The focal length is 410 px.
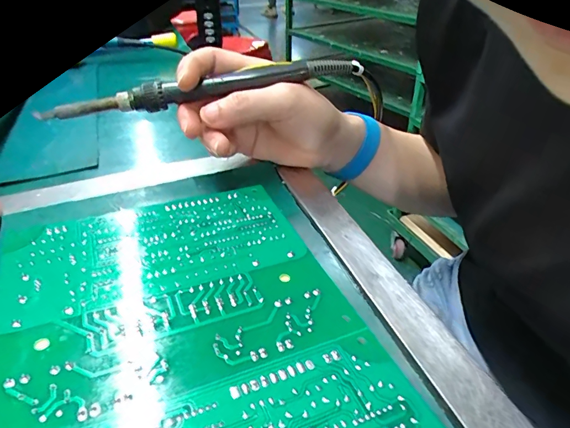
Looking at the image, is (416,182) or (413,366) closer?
(413,366)

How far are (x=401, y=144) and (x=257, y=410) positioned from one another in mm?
274

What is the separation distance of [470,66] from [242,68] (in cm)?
15.1

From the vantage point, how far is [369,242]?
25.3 centimetres

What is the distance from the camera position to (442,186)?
0.39 m

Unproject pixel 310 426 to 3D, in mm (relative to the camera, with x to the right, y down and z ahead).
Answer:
(9, 75, 144)

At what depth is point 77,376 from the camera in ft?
0.51

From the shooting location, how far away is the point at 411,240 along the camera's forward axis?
1252 mm

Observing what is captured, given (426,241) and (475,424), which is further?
(426,241)

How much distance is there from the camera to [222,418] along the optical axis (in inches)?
5.75

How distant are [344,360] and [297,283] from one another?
0.157ft

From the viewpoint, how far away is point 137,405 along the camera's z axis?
0.486 ft

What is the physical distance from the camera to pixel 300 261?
218 mm

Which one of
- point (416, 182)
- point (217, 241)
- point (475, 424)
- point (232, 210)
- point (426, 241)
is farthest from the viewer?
point (426, 241)

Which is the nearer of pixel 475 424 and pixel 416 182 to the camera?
pixel 475 424

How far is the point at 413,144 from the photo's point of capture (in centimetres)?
36.5

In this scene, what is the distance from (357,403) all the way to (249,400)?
4.0cm

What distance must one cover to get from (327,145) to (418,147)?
0.11 m

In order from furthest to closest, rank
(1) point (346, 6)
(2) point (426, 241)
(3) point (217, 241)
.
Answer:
1. (1) point (346, 6)
2. (2) point (426, 241)
3. (3) point (217, 241)

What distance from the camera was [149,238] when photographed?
22.5 cm

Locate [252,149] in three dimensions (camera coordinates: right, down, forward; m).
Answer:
(-0.027, -0.052, 0.329)

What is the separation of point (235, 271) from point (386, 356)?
8.4 centimetres

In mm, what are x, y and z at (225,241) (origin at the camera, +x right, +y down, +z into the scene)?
(-33, 15, 228)
